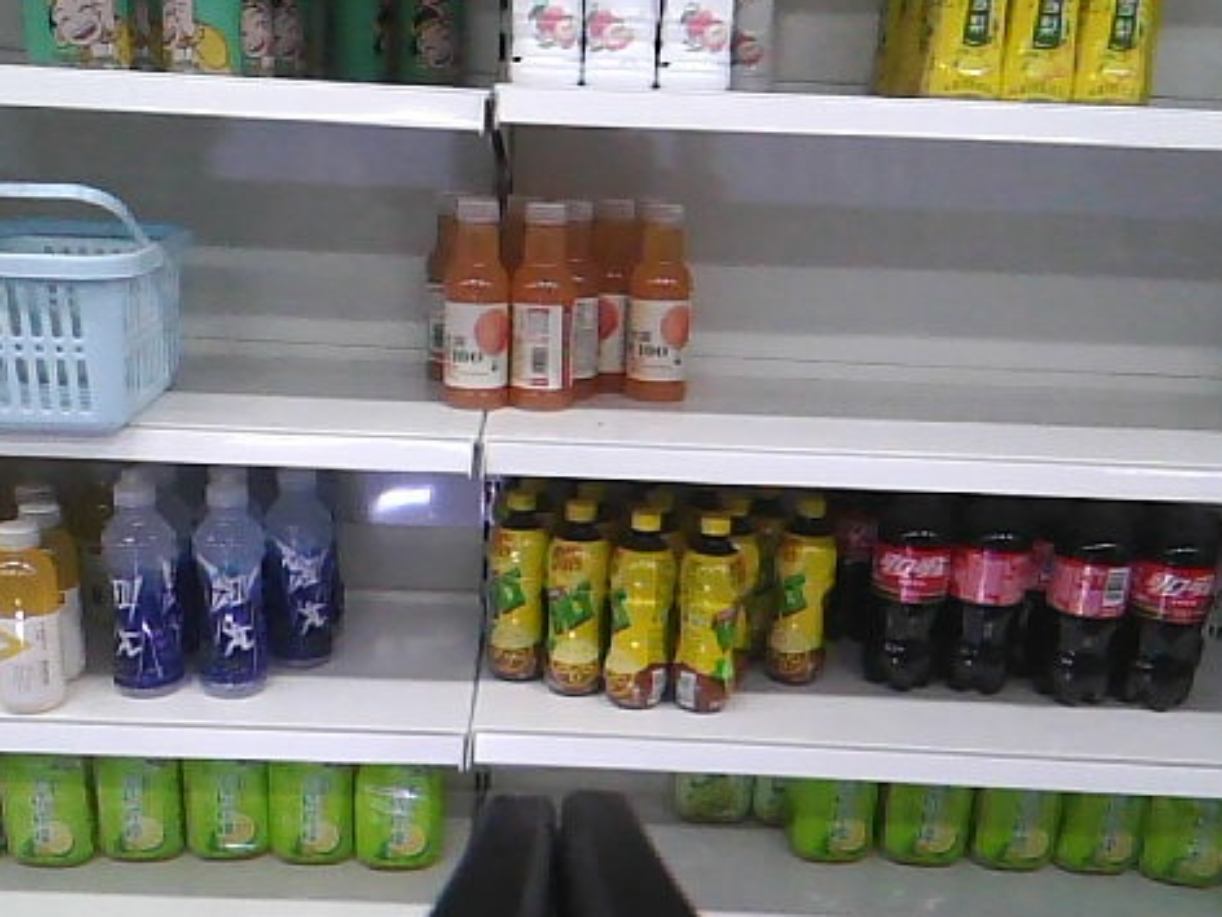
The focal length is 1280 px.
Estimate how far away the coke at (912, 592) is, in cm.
143.6
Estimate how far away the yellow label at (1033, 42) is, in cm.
110.8
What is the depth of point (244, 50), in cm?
113.2
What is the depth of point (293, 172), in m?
1.424
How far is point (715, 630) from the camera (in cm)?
112.8
